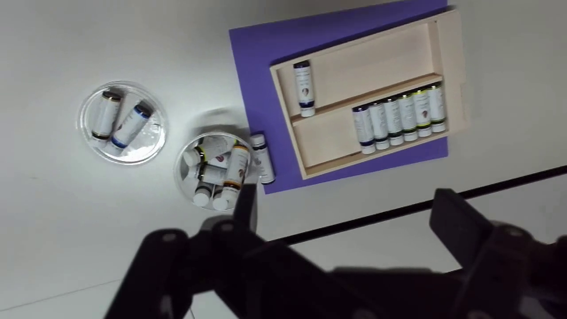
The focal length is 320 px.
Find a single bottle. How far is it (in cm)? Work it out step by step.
Location: (304, 84)
Opposite edges: (301, 61), (309, 117)
Size in the image = sqrt((309 - 301)^2 + (117 - 61)^2) = 57 px
Real size ≈ 8.0 cm
Distance from the camera = focal length * real size / size in the image = 320 * 8.0 / 57 = 44.9 cm
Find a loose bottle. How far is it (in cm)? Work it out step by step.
Location: (264, 160)
Opposite edges: (257, 134), (268, 184)
Size in the image = sqrt((268 - 257)^2 + (184 - 134)^2) = 51 px
Real size ≈ 8.2 cm
Distance from the camera = focal length * real size / size in the image = 320 * 8.2 / 51 = 51.5 cm
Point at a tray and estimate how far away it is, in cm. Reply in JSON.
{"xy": [376, 58], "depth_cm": 49.4}
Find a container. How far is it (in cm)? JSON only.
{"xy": [184, 177], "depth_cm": 45.7}
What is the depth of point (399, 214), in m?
0.60
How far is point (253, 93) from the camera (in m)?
0.49
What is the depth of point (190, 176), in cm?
45.8
